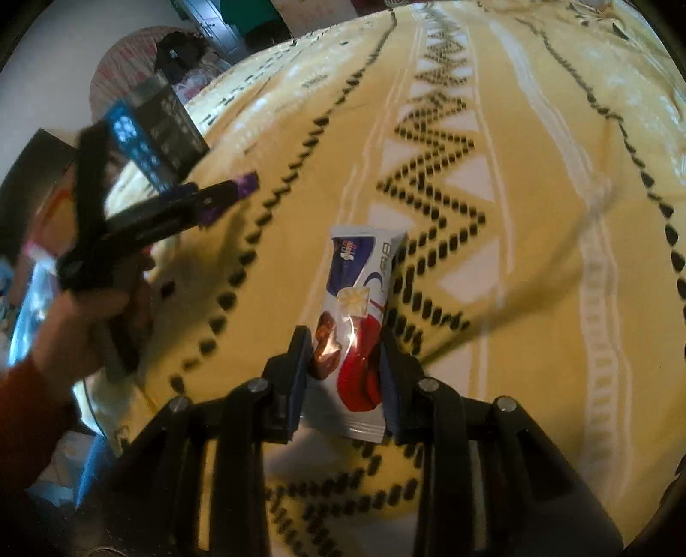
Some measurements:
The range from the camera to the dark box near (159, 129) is 27.5 cm.
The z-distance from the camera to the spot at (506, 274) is 11.1 cm.
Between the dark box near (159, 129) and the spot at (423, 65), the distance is 38.6 cm.
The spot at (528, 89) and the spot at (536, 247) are 21.3 cm apart.
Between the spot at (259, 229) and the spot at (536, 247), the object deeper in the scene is the spot at (259, 229).
